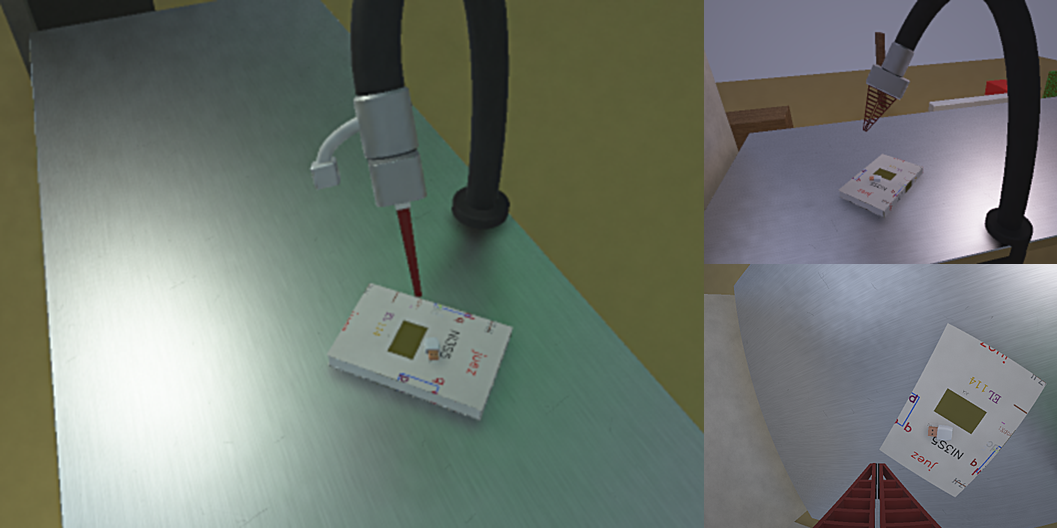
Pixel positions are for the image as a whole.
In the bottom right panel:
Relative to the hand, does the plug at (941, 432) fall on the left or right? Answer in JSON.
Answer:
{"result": "right"}
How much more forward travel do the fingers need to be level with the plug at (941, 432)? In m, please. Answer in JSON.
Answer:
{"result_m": 0.099}
